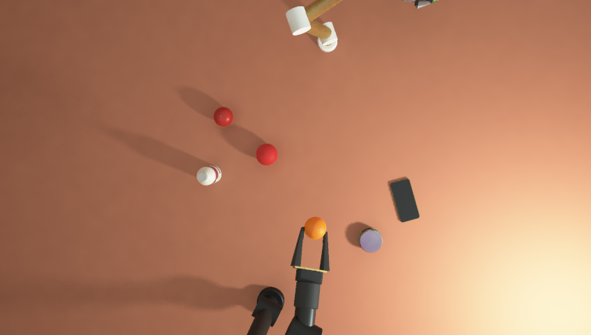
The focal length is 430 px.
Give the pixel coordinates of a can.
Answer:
(370,240)

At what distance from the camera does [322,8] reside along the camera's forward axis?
47.47 inches

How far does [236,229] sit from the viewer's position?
1615 mm

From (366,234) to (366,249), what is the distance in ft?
0.175

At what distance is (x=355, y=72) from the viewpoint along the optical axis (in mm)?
1544

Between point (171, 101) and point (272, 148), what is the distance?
0.431 meters

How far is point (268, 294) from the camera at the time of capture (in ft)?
5.196

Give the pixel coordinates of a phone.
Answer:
[404, 200]

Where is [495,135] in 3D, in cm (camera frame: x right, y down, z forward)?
(70.5, -11.2, 151.7)

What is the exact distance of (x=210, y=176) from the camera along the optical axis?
150.0 cm

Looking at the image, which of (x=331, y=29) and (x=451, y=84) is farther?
(x=451, y=84)

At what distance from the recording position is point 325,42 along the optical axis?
4.605 feet

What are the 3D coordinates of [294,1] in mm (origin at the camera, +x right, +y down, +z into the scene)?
(-4, -598, 1546)

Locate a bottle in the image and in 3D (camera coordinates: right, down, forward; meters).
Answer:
(208, 175), at (-0.302, 0.028, 1.496)

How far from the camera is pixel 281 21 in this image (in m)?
1.554

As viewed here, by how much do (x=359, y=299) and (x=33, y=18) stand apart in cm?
162.2

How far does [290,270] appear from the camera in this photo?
5.273ft

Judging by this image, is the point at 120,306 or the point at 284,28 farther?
the point at 120,306

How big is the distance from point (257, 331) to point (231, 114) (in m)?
0.739

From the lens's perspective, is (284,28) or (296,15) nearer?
(296,15)
